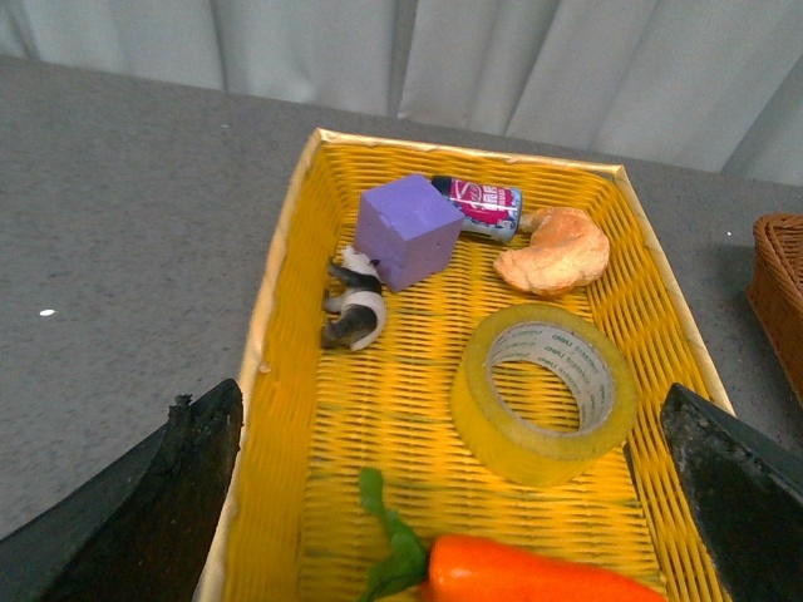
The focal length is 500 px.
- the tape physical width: 11.7cm
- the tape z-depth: 34.4cm
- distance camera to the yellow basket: 32.8cm
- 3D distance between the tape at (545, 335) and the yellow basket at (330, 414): 15.5cm
